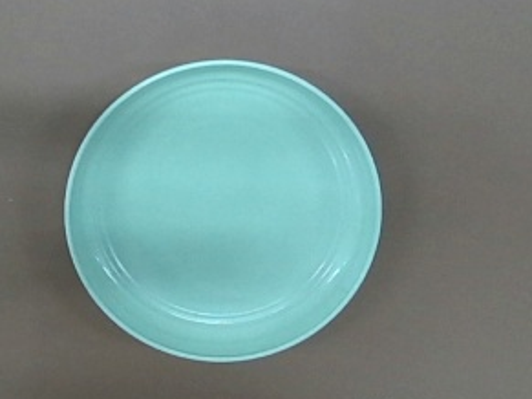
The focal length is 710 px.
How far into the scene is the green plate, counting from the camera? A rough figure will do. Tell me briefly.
It's 46 cm away.

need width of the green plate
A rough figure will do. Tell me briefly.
Close to 20 cm.

